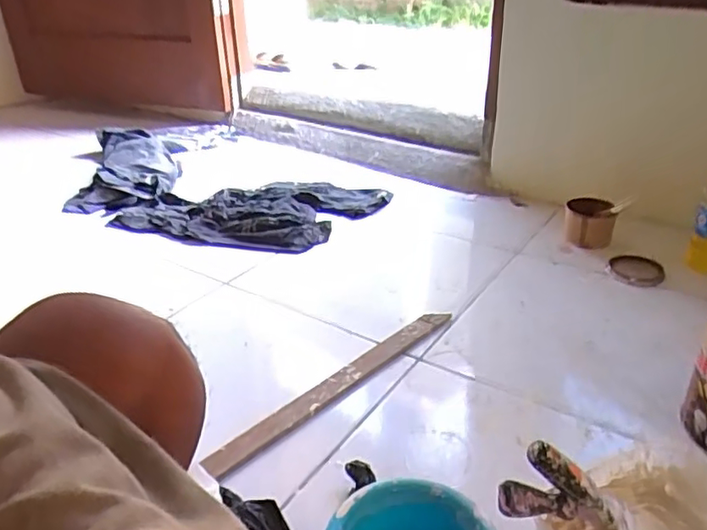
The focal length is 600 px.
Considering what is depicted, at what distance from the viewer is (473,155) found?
155.8cm

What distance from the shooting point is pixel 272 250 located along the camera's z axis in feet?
4.02

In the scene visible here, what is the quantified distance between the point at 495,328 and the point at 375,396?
280 mm

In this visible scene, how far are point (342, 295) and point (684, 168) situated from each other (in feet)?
2.83

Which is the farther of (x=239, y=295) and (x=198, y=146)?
(x=198, y=146)

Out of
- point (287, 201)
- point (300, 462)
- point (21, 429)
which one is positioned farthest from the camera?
point (287, 201)

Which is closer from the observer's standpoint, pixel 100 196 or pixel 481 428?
pixel 481 428

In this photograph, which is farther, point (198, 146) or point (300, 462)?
point (198, 146)

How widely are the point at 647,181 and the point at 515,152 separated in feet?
1.01

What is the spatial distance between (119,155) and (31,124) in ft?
2.69

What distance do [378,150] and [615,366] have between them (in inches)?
37.33

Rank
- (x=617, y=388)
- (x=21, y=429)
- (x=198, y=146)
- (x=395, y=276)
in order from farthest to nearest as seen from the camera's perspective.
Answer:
(x=198, y=146) > (x=395, y=276) > (x=617, y=388) > (x=21, y=429)

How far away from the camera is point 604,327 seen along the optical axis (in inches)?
38.38

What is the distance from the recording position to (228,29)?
2.06 meters

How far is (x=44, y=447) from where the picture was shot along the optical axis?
0.23m

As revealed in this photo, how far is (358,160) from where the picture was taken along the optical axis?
1.73 metres

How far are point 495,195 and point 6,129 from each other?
180.8 cm

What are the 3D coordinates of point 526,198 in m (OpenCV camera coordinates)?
(0.418, -0.161, 1.453)

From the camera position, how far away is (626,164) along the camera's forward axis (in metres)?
1.40

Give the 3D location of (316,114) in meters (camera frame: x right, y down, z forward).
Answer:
(-0.117, -0.476, 1.895)

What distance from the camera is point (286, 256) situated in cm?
122.6

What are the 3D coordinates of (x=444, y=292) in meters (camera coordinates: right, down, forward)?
(0.166, 0.050, 1.094)

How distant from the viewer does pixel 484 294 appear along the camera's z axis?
1061 millimetres
